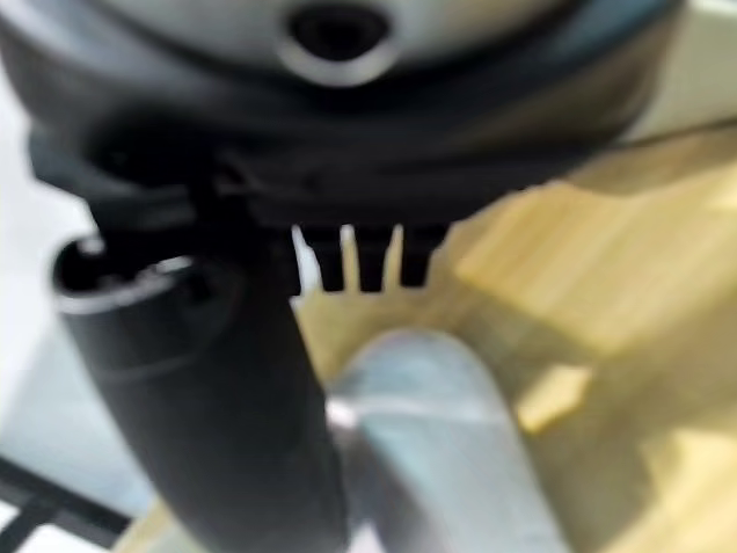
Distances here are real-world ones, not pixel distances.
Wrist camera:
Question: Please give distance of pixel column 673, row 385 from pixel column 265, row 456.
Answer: About 0.125m

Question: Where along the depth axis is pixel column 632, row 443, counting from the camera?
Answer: About 0.113m

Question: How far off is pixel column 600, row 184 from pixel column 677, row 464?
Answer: About 0.132m

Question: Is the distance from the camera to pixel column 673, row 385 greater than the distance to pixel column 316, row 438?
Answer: Yes

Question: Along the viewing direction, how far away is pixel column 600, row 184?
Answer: About 0.179m

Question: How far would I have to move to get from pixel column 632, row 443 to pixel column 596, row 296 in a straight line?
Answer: About 0.060m

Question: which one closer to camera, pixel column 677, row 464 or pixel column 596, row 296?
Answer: Pixel column 677, row 464

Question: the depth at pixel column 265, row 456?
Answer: About 0.063m

